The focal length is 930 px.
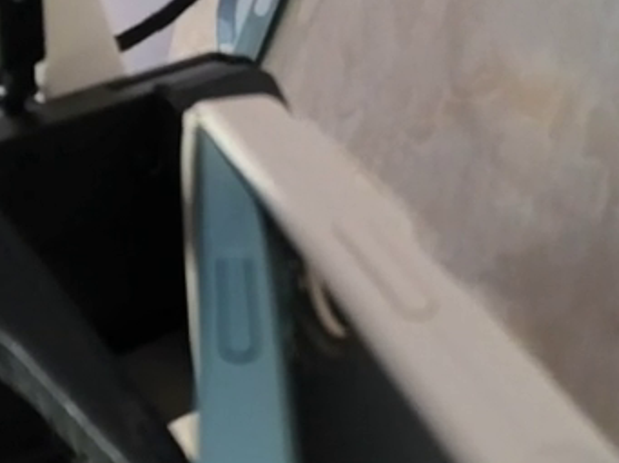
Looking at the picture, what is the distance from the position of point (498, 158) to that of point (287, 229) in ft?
0.397

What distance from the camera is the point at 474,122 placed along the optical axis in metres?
0.223

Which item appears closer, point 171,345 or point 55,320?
point 55,320

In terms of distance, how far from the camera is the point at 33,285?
4.82 inches

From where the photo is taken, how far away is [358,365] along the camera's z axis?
8.5cm

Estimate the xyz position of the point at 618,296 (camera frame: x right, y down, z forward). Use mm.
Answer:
(56, 11, 163)

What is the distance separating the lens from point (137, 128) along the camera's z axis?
164 mm

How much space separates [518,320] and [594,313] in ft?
0.080

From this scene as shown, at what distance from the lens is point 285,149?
113 mm

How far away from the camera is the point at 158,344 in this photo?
18.2 centimetres

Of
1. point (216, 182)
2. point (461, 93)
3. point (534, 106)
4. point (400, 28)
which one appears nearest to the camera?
point (216, 182)

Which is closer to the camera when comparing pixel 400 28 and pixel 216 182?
pixel 216 182

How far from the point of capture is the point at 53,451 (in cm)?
15.3

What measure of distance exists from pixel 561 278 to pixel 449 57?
0.083 metres

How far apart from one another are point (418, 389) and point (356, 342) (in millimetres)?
11

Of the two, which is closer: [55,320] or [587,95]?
[55,320]

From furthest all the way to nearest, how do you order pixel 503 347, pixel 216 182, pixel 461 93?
1. pixel 461 93
2. pixel 216 182
3. pixel 503 347

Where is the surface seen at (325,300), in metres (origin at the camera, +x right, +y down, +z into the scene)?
(0.002, 0.007, 0.091)

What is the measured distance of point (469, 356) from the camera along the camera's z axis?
7.7 centimetres

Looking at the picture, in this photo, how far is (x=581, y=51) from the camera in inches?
7.33

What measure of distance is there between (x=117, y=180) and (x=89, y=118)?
1.3 centimetres

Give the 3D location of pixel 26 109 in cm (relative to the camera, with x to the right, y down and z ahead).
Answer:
(-5.5, -2.4, 17.4)

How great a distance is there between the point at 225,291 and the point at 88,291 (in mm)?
87
